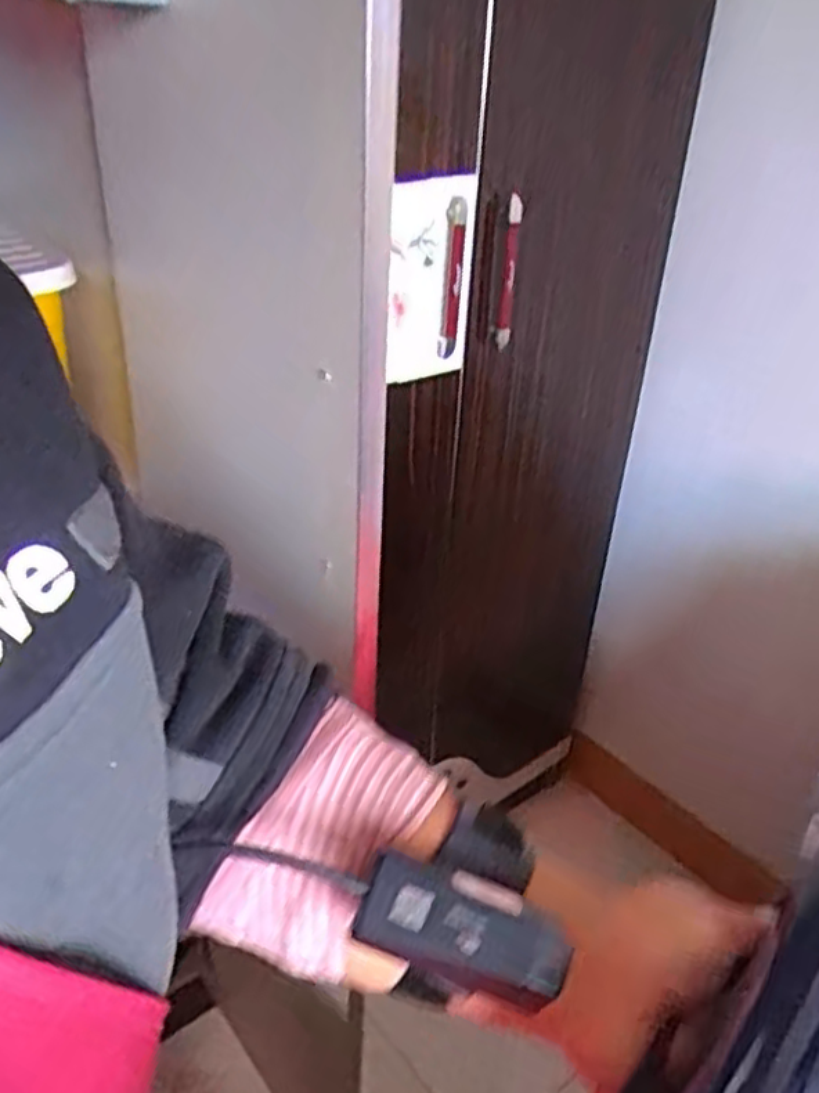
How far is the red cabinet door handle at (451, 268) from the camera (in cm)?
88.0
